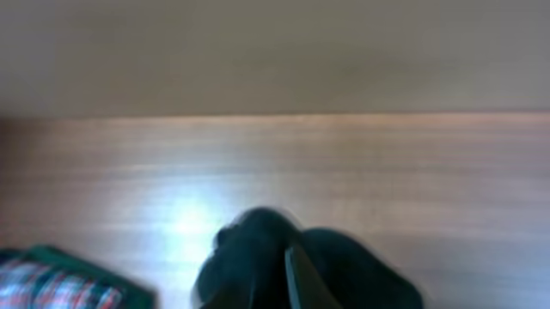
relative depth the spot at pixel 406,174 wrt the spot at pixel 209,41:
8.6 cm
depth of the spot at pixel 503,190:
35.9 cm
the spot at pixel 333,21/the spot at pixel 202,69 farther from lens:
the spot at pixel 202,69
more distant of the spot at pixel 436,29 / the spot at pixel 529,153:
the spot at pixel 529,153
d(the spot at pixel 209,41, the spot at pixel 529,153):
43.4 cm
